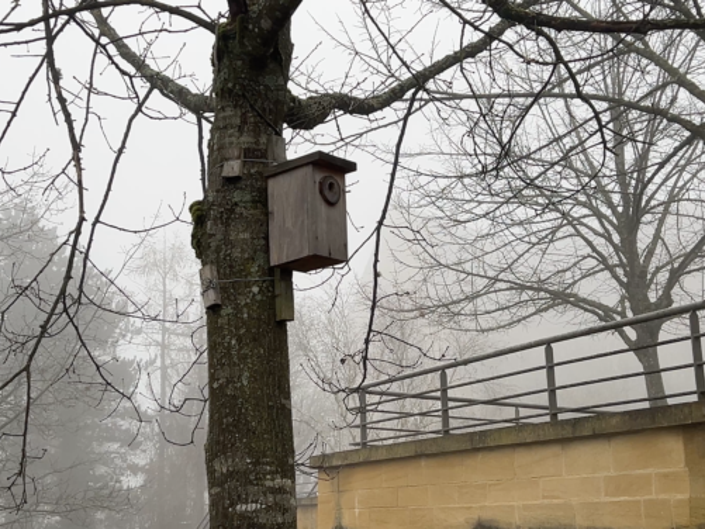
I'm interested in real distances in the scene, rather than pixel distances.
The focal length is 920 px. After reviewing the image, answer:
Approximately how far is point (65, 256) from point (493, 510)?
22312 millimetres

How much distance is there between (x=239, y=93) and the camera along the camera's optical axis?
372 cm

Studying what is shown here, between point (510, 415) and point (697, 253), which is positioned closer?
point (697, 253)

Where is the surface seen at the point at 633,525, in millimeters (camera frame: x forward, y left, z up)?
(6973, -2108, -1957)

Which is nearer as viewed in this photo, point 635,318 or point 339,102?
point 339,102

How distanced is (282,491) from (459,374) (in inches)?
1043

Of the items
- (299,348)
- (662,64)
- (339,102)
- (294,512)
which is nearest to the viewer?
(294,512)

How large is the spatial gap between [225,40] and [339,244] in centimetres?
98

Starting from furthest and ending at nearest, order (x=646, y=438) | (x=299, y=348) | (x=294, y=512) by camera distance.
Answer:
(x=299, y=348) > (x=646, y=438) > (x=294, y=512)

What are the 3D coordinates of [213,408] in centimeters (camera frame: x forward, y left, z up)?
(335, 51, -53)

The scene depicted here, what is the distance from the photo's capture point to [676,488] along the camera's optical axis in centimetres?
668

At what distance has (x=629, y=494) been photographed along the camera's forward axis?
702 cm

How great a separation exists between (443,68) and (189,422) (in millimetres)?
32922

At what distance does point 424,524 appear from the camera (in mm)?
8883

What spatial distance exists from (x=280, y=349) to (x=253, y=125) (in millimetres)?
928

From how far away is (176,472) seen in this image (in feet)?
113

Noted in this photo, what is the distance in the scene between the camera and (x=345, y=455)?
9973 mm

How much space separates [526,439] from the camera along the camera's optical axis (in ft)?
25.6

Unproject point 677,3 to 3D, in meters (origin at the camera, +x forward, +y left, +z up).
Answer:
(9.12, -3.18, 2.56)

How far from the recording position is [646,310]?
13.3 metres

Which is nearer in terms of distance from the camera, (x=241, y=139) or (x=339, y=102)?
(x=241, y=139)

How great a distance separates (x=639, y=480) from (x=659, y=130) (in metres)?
7.29

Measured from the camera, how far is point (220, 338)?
3418 millimetres
